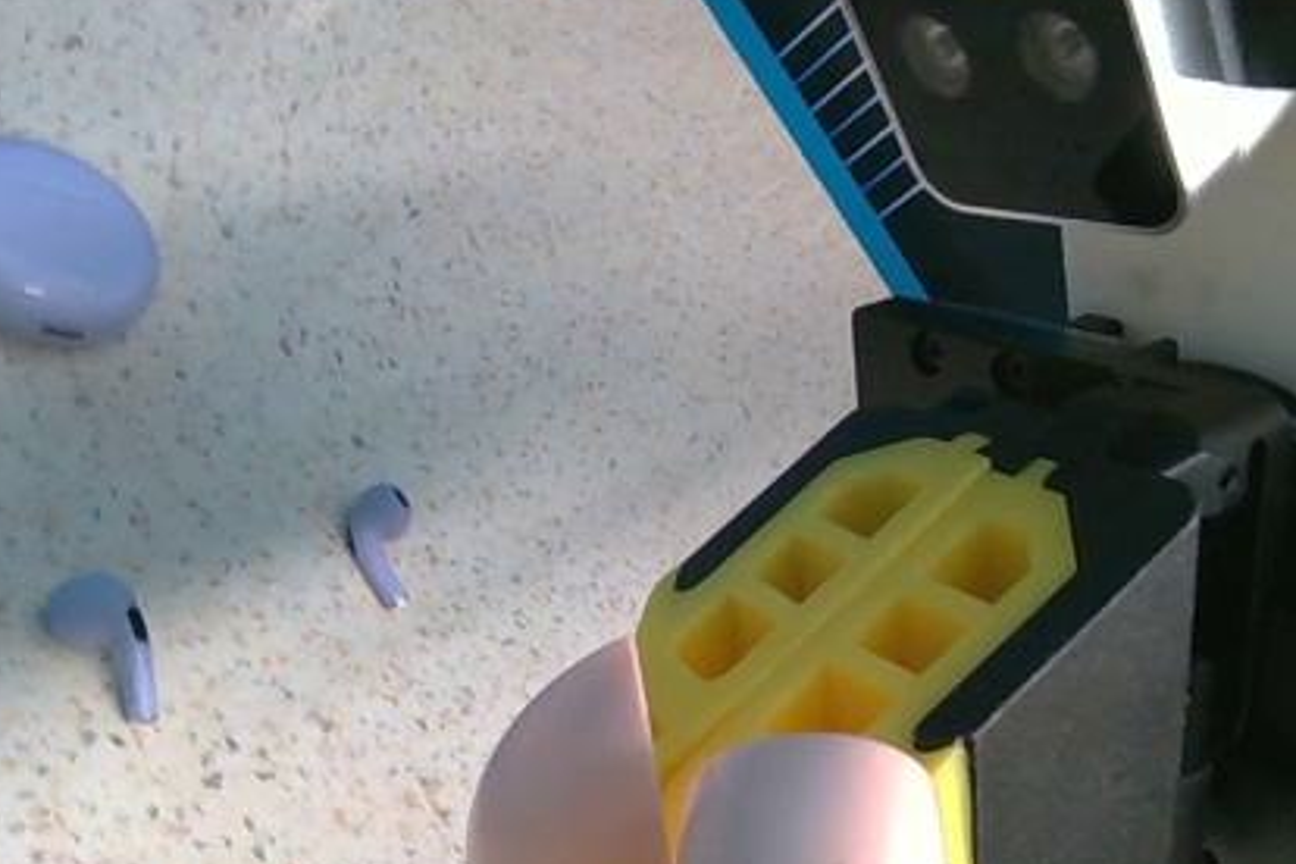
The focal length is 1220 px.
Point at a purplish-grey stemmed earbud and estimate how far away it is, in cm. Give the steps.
Pixel: (95, 615)
Edges: (64, 585), (158, 686)
Size in the image = √((158 - 64)² + (686 - 585)²) = 138 px
Physical size ≈ 2.8 cm
Depth = focal length · physical size / size in the image = 1220 · 2.8 / 138 = 24.8 cm
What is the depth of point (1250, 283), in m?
0.147
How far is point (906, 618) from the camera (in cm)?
12.8
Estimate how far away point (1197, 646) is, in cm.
14.4
